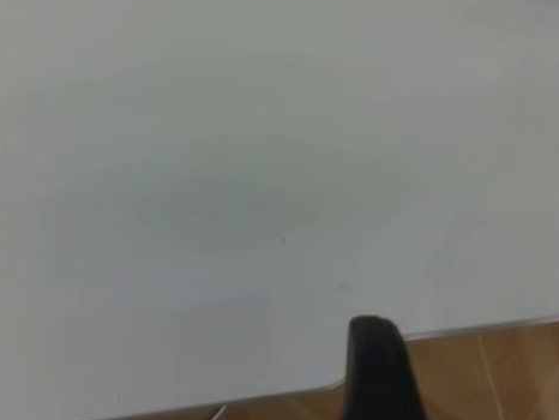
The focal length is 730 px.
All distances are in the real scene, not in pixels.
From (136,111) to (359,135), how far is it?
16.2cm

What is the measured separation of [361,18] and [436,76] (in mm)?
73

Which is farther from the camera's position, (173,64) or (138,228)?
(173,64)

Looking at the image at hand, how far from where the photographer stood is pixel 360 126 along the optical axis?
0.530 metres

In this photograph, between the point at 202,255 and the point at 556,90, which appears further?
the point at 556,90

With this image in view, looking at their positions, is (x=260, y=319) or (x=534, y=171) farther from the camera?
(x=534, y=171)

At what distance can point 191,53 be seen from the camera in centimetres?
54.8

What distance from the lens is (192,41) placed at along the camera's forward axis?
1.810ft

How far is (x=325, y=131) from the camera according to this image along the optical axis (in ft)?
1.734

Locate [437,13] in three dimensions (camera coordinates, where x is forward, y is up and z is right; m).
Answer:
(0.566, 0.150, 0.120)

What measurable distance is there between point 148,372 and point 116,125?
7.01 inches

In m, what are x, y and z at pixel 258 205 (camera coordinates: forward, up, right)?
(0.507, 0.003, -0.015)

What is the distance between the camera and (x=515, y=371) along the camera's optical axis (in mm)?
1544

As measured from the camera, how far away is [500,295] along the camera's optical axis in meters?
0.490

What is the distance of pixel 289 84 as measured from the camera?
0.541 m

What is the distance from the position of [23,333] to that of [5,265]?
0.048m

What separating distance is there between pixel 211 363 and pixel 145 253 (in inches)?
3.38

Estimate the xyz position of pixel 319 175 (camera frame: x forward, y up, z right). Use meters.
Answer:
(0.516, 0.024, 0.028)

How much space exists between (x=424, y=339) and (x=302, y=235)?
10.7 centimetres

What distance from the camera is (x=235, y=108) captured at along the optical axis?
53.3cm

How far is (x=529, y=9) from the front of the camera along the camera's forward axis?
57.0cm
